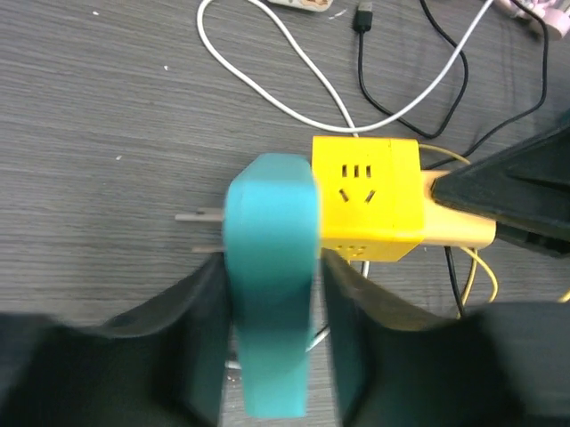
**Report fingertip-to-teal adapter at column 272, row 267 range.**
3 centimetres.

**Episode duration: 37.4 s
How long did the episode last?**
The episode lasted 37.4 s.

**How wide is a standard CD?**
A standard CD is 12 cm across.

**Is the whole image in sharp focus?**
No, the nearest parts are blurry

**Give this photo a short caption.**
Gripper near colorful plug adapters

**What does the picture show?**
A dark gripper is near a yellow block with socket slots and a teal object with metal prongs, above a grey wood-grain surface with several cables.

